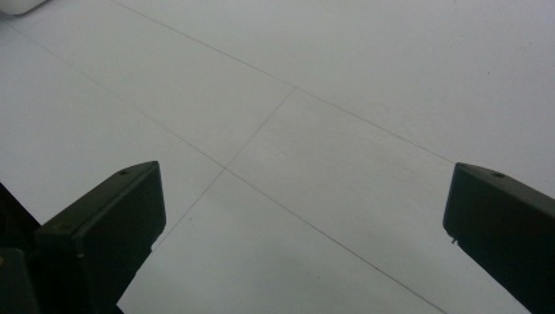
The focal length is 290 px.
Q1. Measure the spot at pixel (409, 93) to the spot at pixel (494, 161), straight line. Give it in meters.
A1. roughly 0.078 meters

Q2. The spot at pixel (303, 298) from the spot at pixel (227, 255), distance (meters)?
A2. roughly 0.054 meters

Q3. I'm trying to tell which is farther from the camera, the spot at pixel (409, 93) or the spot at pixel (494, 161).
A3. the spot at pixel (409, 93)

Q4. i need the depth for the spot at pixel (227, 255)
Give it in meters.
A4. roughly 0.182 meters

